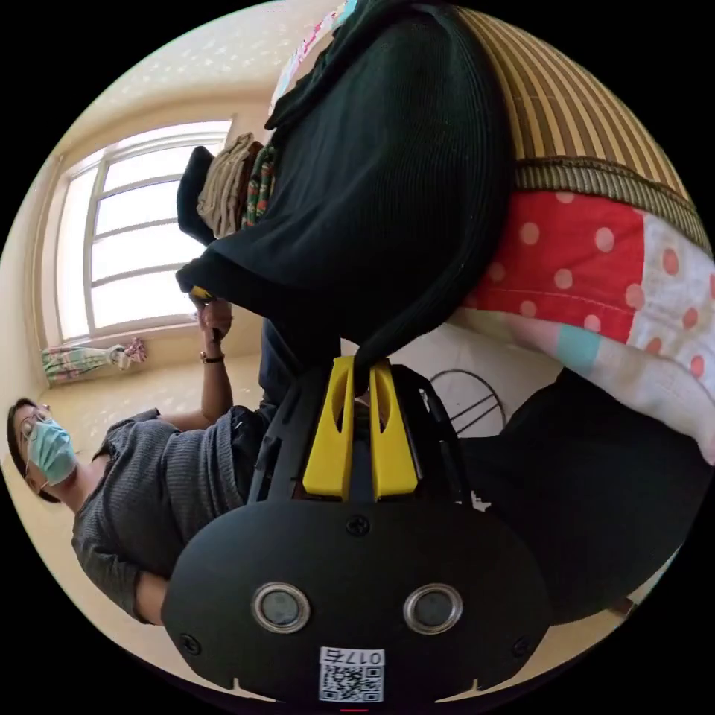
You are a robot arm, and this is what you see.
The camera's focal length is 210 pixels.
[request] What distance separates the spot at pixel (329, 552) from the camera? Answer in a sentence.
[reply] In camera coordinates, the spot at pixel (329, 552) has a depth of 1.5 inches.
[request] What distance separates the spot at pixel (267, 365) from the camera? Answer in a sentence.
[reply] In camera coordinates, the spot at pixel (267, 365) has a depth of 20.2 inches.
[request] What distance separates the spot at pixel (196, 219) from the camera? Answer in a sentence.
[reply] In camera coordinates, the spot at pixel (196, 219) has a depth of 17.7 inches.
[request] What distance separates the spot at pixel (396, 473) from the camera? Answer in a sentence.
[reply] In camera coordinates, the spot at pixel (396, 473) has a depth of 2.5 inches.
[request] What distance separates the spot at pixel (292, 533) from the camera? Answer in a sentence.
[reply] In camera coordinates, the spot at pixel (292, 533) has a depth of 1.6 inches.
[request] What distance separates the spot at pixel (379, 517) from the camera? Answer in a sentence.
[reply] In camera coordinates, the spot at pixel (379, 517) has a depth of 1.8 inches.
